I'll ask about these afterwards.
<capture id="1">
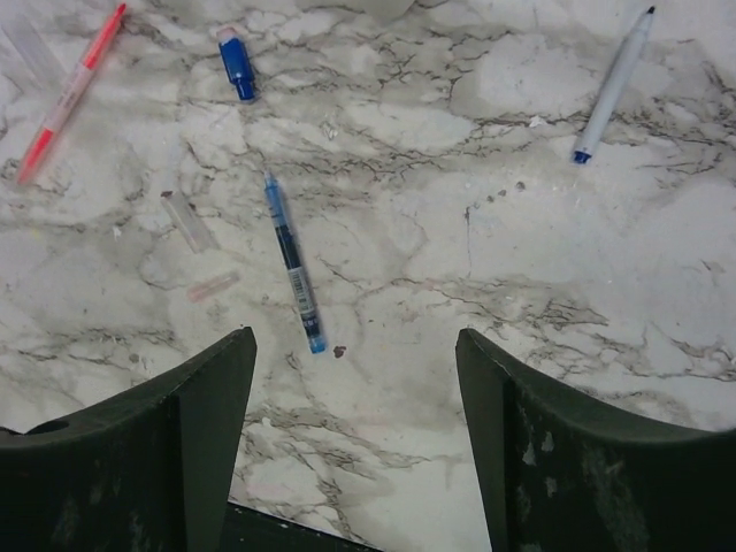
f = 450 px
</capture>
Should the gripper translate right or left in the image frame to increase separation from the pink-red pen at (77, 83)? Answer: right
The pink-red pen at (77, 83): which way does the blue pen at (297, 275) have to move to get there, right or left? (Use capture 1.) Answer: left
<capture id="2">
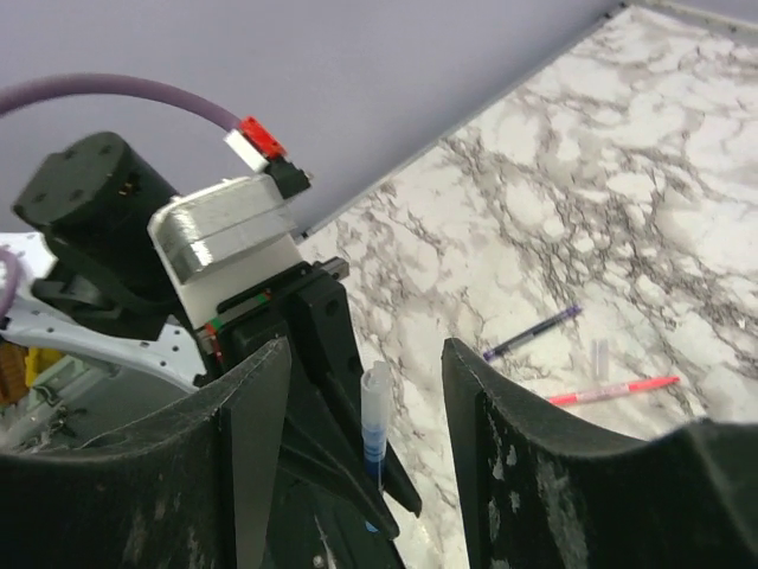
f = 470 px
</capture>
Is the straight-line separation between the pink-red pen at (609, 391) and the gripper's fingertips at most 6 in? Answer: no
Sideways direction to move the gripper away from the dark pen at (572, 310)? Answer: left
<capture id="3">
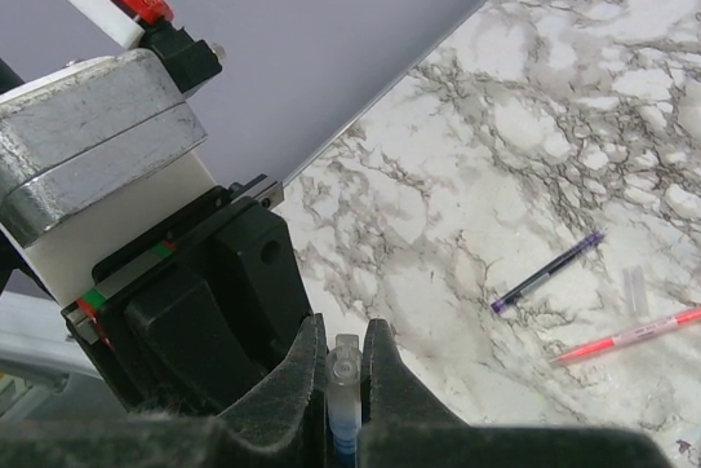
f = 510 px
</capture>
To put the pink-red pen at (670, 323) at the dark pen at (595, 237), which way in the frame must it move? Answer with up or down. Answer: up
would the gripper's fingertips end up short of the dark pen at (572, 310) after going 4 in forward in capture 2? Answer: yes
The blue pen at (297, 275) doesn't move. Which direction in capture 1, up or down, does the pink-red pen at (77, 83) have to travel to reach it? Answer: down
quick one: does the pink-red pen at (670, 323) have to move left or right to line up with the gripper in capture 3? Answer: left
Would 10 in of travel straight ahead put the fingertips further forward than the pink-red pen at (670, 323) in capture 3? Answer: yes
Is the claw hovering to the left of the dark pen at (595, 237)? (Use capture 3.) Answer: yes
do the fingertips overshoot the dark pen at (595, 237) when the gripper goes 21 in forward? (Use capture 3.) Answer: yes
